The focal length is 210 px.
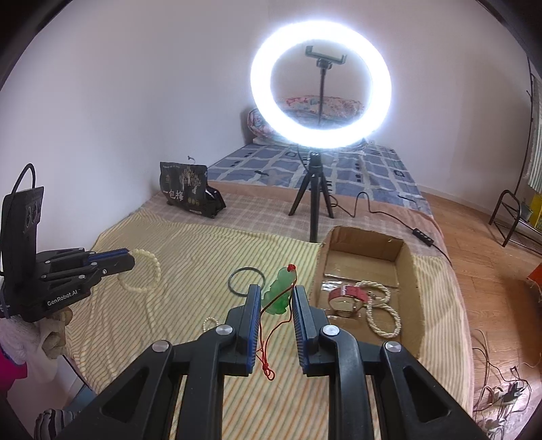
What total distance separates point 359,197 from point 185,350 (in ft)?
2.35

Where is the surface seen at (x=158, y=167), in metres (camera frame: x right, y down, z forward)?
(-0.436, -0.261, 0.679)

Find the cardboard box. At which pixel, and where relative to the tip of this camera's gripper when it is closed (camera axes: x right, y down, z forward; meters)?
[410,305], offset (0.228, 0.079, 0.149)

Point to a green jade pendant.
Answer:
[284,296]

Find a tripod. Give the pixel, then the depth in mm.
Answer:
(313, 203), 453 mm

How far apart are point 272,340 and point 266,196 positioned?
46.0cm

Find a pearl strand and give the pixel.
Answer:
(384,316)

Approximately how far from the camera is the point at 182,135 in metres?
0.74

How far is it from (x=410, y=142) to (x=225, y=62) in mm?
1434

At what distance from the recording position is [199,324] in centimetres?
31.3

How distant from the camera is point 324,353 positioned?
7.2cm

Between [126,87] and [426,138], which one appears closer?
[126,87]

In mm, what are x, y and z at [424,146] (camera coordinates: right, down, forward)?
(1215, -715, 1225)

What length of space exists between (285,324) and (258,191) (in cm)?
47.3

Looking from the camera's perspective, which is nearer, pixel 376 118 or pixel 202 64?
pixel 376 118

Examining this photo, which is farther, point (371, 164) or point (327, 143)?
point (371, 164)

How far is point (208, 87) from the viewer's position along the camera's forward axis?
30.67 inches

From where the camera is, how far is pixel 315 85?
1.25 m

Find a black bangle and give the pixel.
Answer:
[246, 281]

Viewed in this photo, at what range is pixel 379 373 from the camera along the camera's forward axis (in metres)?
0.06

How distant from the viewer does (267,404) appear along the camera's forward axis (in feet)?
0.70

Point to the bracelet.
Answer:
(149,274)

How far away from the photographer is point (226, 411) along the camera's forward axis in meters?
0.20
